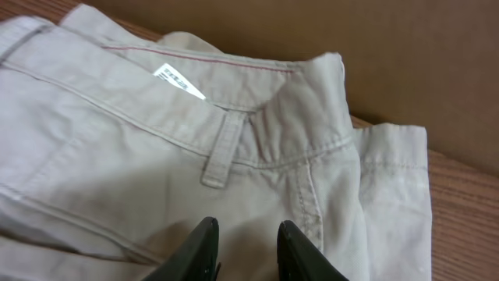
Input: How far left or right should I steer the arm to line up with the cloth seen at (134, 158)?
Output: left: 0.062 metres
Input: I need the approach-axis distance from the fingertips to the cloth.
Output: 0.048 metres
